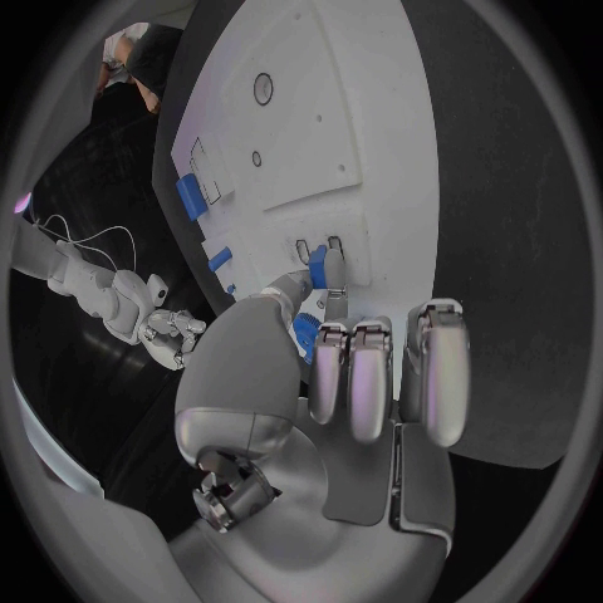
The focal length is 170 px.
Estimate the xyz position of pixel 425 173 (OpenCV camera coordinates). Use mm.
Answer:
(69, -59, 73)

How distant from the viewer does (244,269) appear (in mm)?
240

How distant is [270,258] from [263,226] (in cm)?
3.1

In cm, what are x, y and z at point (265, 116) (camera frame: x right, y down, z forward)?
(-3.1, -11.5, 10.0)

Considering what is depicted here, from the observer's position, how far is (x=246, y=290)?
0.886ft

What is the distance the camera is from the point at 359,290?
15.0 centimetres

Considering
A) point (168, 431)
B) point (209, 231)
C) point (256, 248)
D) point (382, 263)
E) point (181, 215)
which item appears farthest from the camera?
point (168, 431)

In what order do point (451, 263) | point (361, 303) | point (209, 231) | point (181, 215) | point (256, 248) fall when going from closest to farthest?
point (451, 263)
point (361, 303)
point (256, 248)
point (209, 231)
point (181, 215)

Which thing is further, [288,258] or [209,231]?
[209,231]

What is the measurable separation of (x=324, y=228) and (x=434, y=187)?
3.19 inches

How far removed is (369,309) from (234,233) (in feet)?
0.619

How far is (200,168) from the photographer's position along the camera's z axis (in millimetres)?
165

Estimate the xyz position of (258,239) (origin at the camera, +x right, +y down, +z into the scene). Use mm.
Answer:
(-58, -61, 200)

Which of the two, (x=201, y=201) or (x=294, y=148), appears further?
(x=201, y=201)

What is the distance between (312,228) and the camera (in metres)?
0.135

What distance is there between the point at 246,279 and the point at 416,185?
0.232 m

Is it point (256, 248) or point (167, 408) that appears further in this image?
point (167, 408)

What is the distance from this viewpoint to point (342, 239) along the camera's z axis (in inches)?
4.90

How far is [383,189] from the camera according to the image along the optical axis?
93mm

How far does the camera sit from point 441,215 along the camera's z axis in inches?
3.14

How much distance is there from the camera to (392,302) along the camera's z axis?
0.441 feet

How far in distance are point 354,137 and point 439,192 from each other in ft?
0.190

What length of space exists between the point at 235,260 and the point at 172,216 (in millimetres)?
368
